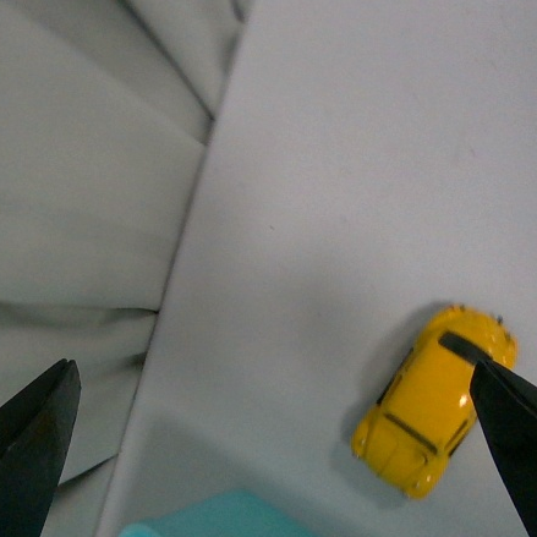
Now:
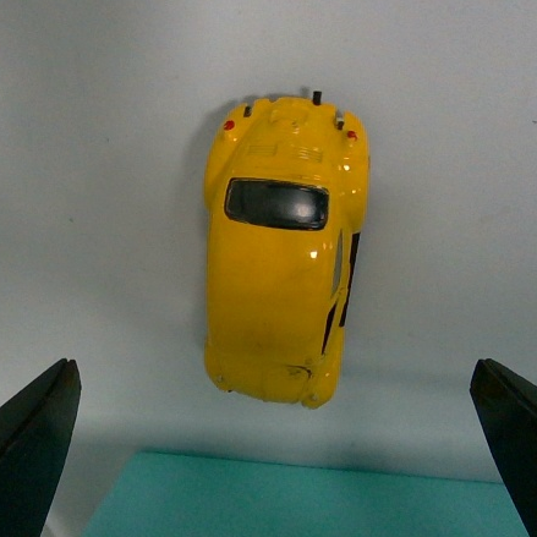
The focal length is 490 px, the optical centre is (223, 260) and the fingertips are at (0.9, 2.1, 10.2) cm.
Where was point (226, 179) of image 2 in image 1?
[443, 329]
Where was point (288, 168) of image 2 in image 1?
[477, 339]
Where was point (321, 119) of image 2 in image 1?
[499, 329]
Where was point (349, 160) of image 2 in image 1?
[506, 354]
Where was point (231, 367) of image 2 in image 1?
[378, 431]
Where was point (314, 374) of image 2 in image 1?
[428, 465]
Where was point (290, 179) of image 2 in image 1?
[477, 342]
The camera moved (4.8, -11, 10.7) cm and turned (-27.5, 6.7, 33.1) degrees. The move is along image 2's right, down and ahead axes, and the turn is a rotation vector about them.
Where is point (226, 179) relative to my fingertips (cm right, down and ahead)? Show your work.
Match in image 1: (443, 329)
Lens distortion: small
Without the rotation = (443, 329) rotated by (27.5, -6.7, -33.1) degrees = (331, -26)
Shift in y = -26 − 179 = -205 px
Pixels from centre = -26 − 260 = -286 px
Depth = (focal length × move down − pixels from centre × move ahead) ÷ shift = (490 × (-11) − (-286) × 10.7) ÷ (-205) = (-5390 − (-3060.2)) ÷ (-205) = -2329.8 ÷ (-205) = 11.4 cm
Right of the camera = (x − centre x) × depth ÷ focal length = (226 − 223) × 11.4 ÷ 490 = 0.1 cm
Down from the camera = (y − centre y) × depth ÷ focal length = (179 − 260) × 11.4 ÷ 490 = -1.9 cm
From the fingertips = (right, down, depth) − fingertips = (0.1, -1.9, 11.4) − (0.9, 2.1, 10.2) = (-0.8, -4.0, 1.2) cm
Between the fingers? no
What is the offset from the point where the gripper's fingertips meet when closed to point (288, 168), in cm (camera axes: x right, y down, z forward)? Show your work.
Match in image 1: (477, 339)
Lens distortion: small
Without the rotation = (477, 339) rotated by (27.5, -6.7, -33.1) degrees = (365, -36)
Shift in y = -36 − 168 = -204 px
Pixels from centre = -36 − 260 = -296 px
Depth = (focal length × move down − pixels from centre × move ahead) ÷ shift = (490 × (-11) − (-296) × 10.7) ÷ (-204) = (-5390 − (-3167.2)) ÷ (-204) = -2222.8 ÷ (-204) = 10.9 cm
Right of the camera = (x − centre x) × depth ÷ focal length = (288 − 223) × 10.9 ÷ 490 = 1.4 cm
Down from the camera = (y − centre y) × depth ÷ focal length = (168 − 260) × 10.9 ÷ 490 = -2.0 cm
From the fingertips = (right, down, depth) − fingertips = (1.4, -2.0, 10.9) − (0.9, 2.1, 10.2) = (0.5, -4.1, 0.7) cm
Between the fingers? no
